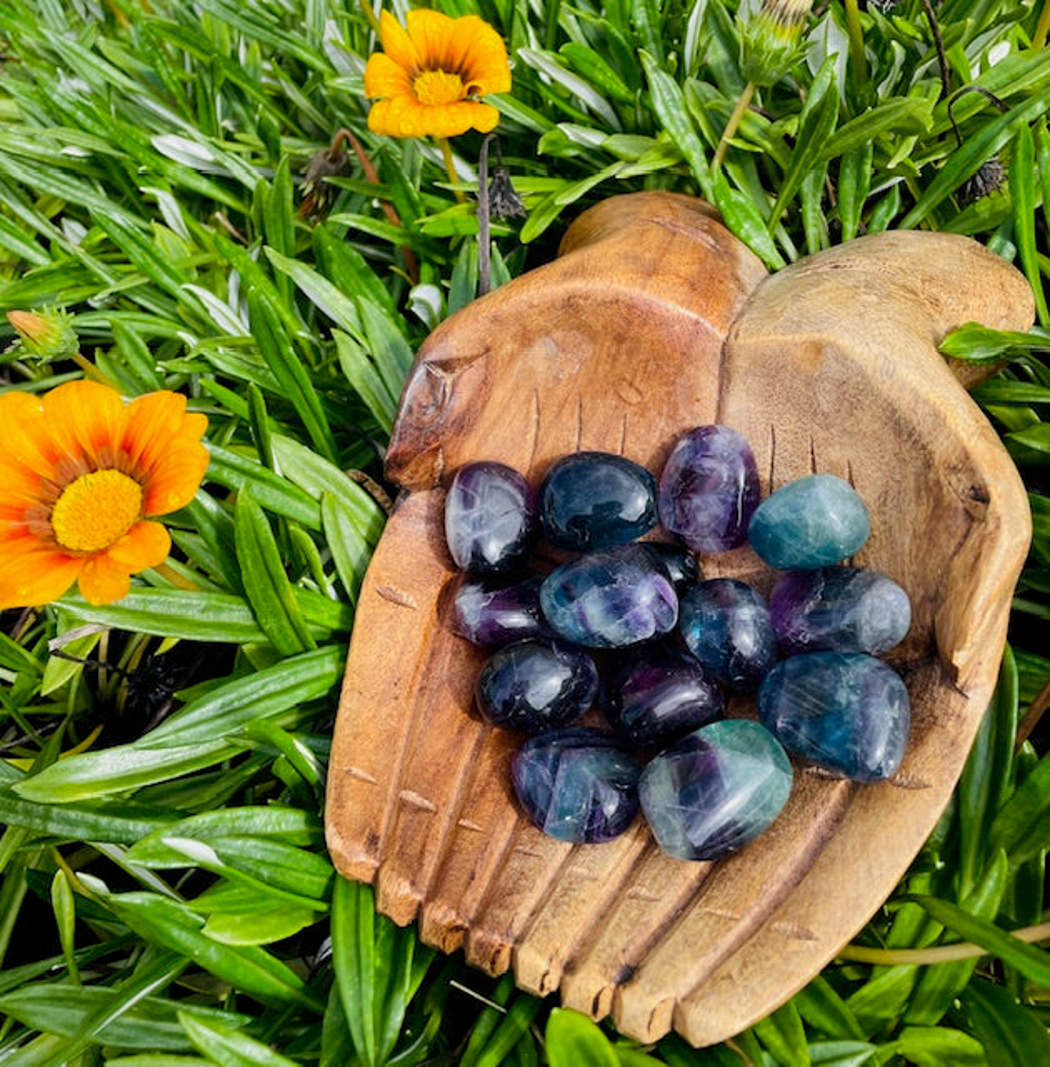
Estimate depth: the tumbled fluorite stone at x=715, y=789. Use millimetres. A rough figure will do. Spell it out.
Three hundred ten millimetres

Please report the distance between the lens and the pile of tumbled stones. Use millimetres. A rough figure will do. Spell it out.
Three hundred fifty-five millimetres

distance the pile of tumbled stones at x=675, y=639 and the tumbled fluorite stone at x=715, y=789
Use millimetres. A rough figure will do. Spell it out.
Fifty-three millimetres

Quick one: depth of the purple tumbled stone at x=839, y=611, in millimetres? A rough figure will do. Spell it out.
Three hundred twenty-five millimetres

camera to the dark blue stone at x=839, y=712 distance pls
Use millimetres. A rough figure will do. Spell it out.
Three hundred eleven millimetres

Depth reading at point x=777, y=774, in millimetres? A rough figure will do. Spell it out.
Three hundred thirteen millimetres

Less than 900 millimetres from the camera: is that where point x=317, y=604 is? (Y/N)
Y

